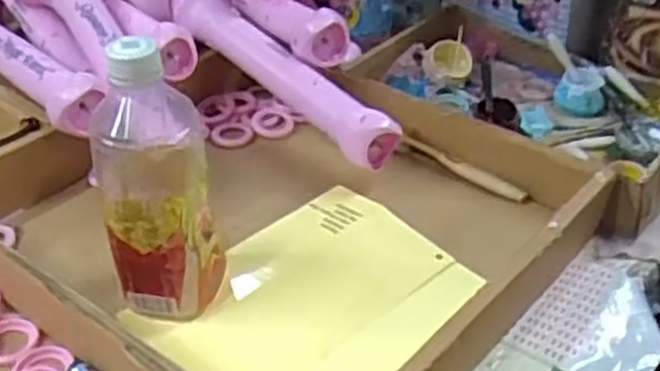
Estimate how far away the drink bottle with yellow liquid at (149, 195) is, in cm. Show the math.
Edges: (131, 36), (173, 320)
Real span ≈ 17.6 cm
Apparent span = sqrt((173 - 131)^2 + (320 - 36)^2) = 287 px
Focal length ≈ 810 px
Depth = focal length * real span / apparent span = 810 * 17.6 / 287 = 49.7 cm
